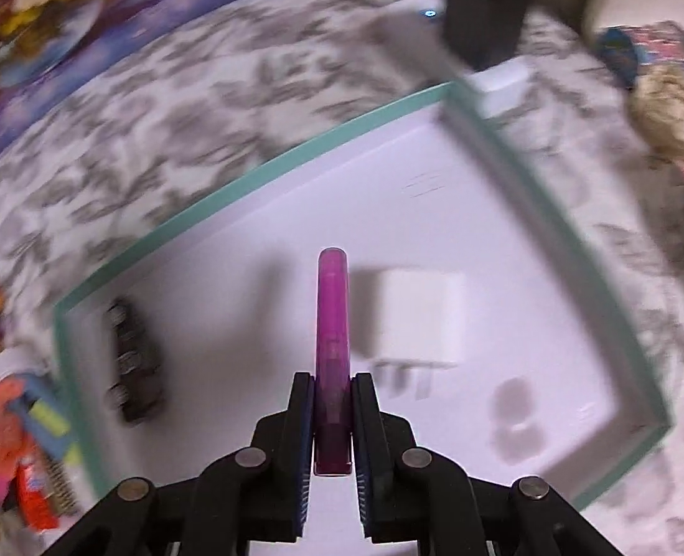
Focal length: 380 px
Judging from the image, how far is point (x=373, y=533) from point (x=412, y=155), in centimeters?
Around 20.6 centimeters, point to point.
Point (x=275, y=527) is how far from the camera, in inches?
Roughly 2.4 inches.
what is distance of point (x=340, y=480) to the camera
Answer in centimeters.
17.4 centimeters.
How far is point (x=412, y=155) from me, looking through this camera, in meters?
0.224 meters or so.
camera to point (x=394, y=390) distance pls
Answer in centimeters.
It's 18.5 centimeters away.
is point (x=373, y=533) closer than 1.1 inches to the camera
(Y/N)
N.
